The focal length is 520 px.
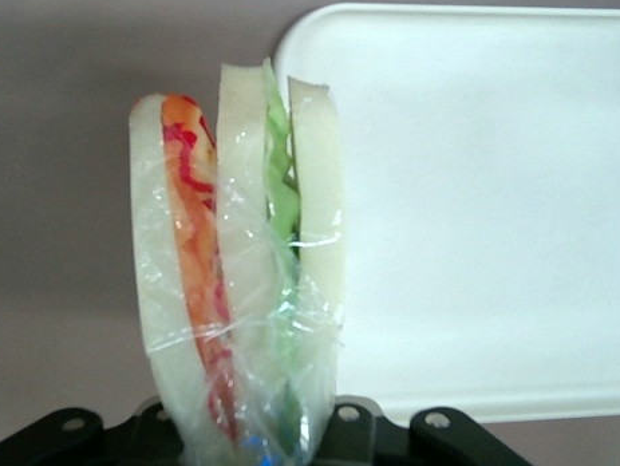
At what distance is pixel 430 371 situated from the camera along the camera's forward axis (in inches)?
13.77

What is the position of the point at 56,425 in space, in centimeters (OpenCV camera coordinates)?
(-5.5, 4.1, 11.4)

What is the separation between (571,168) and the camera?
0.297m

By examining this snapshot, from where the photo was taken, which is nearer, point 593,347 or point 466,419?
point 466,419

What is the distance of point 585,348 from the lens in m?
0.356

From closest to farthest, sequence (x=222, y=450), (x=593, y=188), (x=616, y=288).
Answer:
(x=222, y=450) → (x=593, y=188) → (x=616, y=288)

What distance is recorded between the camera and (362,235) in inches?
11.80

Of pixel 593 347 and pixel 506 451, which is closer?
pixel 506 451

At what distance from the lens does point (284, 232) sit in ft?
0.363

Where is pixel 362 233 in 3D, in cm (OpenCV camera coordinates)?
(3.0, 0.0, 29.9)

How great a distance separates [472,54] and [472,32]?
0.035 feet

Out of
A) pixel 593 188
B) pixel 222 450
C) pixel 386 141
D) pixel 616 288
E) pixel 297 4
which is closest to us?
pixel 222 450

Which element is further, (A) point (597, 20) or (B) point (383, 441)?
(A) point (597, 20)

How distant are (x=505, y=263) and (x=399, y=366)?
3.74 inches

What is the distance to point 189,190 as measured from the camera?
111 mm

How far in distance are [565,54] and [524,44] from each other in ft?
0.080

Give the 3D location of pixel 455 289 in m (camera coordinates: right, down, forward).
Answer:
(0.091, 0.035, 0.325)

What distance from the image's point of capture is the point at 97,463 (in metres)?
0.096

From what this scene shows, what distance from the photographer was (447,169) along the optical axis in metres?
0.290

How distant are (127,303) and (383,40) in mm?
208

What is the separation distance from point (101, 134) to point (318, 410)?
213 millimetres

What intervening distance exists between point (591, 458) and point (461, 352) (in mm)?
159

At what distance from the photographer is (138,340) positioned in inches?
12.70
